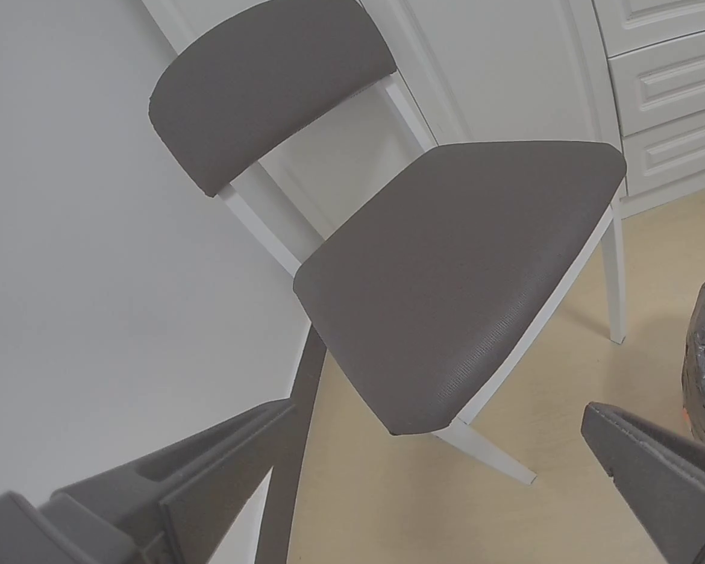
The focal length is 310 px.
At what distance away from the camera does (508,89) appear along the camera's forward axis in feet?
1.607

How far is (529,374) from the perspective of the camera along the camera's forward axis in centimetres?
57.7

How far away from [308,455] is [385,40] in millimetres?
993

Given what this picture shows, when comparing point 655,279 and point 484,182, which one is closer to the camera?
point 484,182

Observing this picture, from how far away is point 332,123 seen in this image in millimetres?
629

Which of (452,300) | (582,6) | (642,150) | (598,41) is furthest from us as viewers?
(642,150)

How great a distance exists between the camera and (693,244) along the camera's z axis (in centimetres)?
44.3

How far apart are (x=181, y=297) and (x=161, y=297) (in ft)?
0.167

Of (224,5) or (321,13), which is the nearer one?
(321,13)

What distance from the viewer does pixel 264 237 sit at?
50.2 cm

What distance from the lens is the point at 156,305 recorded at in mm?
660

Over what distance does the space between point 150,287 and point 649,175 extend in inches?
47.30

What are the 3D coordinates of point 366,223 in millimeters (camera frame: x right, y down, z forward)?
(19, -88, 473)

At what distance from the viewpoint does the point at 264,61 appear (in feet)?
1.331

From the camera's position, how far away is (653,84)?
362mm

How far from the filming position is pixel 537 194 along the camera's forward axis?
28.1 cm

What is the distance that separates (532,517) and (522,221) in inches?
20.18

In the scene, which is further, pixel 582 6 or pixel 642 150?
pixel 642 150

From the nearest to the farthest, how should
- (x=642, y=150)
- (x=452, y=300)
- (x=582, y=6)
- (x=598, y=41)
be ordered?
(x=452, y=300), (x=582, y=6), (x=598, y=41), (x=642, y=150)

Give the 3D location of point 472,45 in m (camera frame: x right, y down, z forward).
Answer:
(0.198, -0.440, 0.451)

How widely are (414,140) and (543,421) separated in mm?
606

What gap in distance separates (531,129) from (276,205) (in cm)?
71.8

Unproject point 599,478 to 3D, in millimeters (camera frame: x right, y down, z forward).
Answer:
(388, 351, 370)
